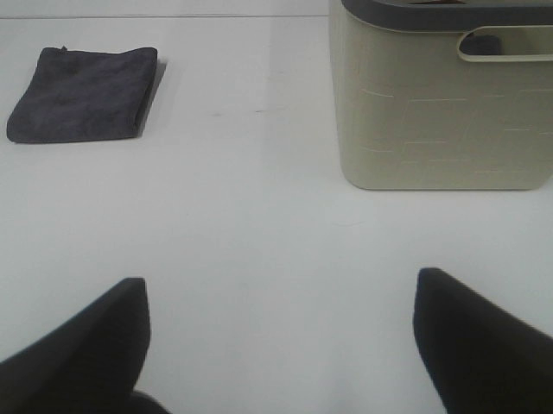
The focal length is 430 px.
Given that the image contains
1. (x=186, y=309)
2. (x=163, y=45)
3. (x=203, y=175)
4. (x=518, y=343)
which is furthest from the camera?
(x=163, y=45)

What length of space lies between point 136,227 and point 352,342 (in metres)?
0.24

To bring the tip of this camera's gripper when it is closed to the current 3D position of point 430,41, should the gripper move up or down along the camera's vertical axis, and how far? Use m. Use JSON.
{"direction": "up", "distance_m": 0.138}

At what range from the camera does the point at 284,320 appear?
37.1cm

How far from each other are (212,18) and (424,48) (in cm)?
47.8

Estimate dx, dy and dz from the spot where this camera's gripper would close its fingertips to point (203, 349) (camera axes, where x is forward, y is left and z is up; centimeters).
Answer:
(23.6, 6.0, -9.8)

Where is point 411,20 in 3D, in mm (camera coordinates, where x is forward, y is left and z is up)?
(297, -92, 117)

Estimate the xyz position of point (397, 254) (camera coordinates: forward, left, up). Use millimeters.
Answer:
(410, -114, -59)

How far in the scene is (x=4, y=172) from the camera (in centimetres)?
49.2

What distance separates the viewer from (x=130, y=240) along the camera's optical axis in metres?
0.43

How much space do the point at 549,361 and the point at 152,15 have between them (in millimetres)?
756

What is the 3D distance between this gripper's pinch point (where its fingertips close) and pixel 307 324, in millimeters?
262

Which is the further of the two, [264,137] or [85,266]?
[264,137]

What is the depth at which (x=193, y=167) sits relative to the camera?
0.49 metres

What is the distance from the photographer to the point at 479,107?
1.165ft

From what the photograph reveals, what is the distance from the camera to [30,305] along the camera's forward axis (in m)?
0.39

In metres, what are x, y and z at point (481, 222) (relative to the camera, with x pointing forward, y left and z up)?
(0.430, -0.202, -0.030)

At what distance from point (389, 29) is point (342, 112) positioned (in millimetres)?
116

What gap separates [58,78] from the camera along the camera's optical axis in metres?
0.57

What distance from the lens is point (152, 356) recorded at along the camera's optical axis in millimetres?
354

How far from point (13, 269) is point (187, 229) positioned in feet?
0.54

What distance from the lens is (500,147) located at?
39.2cm

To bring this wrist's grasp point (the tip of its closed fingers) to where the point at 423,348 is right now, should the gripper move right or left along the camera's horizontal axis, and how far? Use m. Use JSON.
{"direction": "right", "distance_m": 0.039}

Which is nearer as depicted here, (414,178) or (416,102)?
(416,102)

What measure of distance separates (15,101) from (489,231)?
0.59 m

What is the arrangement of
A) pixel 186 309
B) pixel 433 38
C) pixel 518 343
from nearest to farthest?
pixel 518 343 → pixel 433 38 → pixel 186 309
